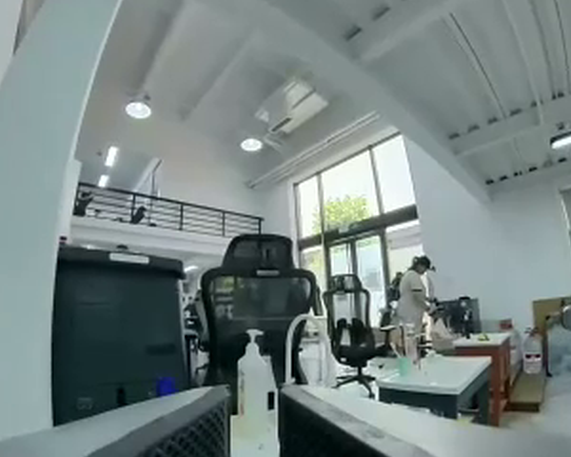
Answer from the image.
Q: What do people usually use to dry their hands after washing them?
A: A towel
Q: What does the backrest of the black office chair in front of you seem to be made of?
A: It seems to be made of black mesh on a plastic frame.
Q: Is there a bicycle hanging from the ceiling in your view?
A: No, I don't see a bicycle hanging from the ceiling.
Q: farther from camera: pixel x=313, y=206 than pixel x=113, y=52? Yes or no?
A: yes
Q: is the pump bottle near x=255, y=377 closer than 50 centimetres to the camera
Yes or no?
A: no
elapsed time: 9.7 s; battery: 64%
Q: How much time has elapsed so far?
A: So far, 9.7 seconds have elapsed.
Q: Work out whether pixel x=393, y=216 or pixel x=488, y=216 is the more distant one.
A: pixel x=393, y=216
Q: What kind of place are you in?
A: I'm in a bright, high-ceilinged indoor workspace with an upper level behind a railing.
